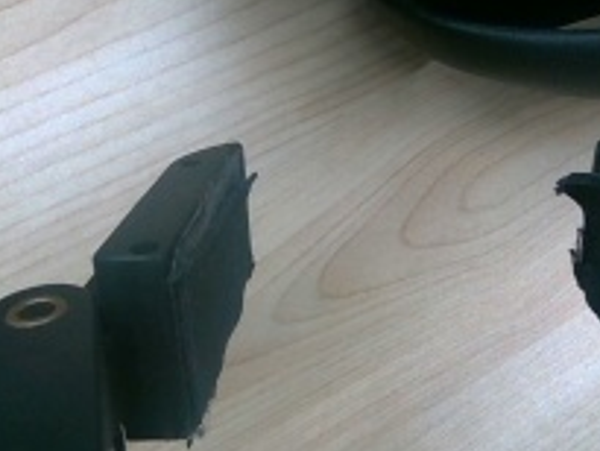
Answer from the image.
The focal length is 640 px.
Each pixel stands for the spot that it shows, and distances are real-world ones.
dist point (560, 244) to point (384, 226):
56 mm
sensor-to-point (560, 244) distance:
193 mm
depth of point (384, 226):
195 mm
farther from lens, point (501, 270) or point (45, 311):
point (501, 270)
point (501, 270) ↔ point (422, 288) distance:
25 mm
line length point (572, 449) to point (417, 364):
52 mm
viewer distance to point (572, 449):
182 mm
